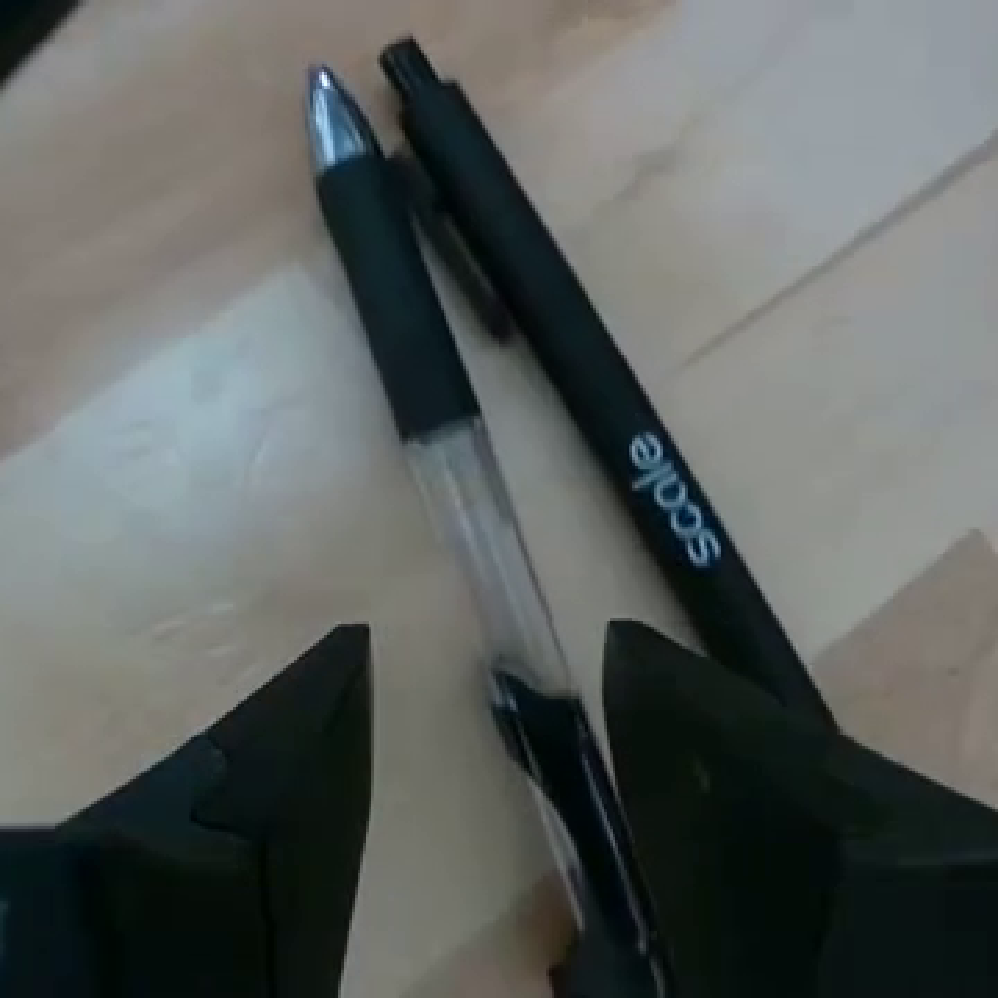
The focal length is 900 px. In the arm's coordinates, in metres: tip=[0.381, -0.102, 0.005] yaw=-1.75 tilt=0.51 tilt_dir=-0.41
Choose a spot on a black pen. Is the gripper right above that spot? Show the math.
Black pen: pixel (475, 192)
Where the gripper would land: (483, 663)
Offset right in the image ≈ -0.001 m
Offset up in the image ≈ 0.064 m
Image right, in the arm's axes = (cos(yaw), sin(yaw)) = (cos(-1.75), sin(-1.75)) = (-0.178, -0.984)
Image up, in the arm's axes = (-sin(yaw), cos(yaw)) = (0.984, -0.178)
Move = offset right * image right + offset up * image up = -0.001 * (-0.178, -0.984) + 0.064 * (0.984, -0.178) = (0.063, -0.010) m
Goal = tip + move = (0.381, -0.102) + (0.063, -0.010) = (0.444, -0.112) m
Distance to move = sqrt(0.063^2 + (-0.010)^2) = 0.064 m
Lined up (within 0.02 m)? 0.064 >= 0.02, so no
